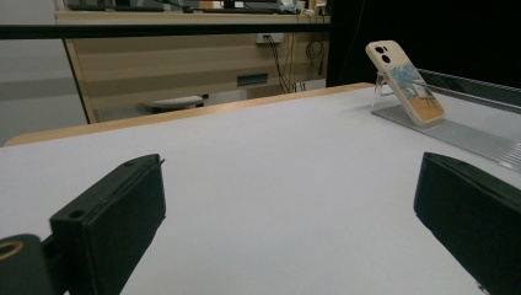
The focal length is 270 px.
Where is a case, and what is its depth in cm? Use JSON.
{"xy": [407, 82], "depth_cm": 44.6}
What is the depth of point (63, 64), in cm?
115.2
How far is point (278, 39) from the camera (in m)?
1.595
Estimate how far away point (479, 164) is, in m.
0.329
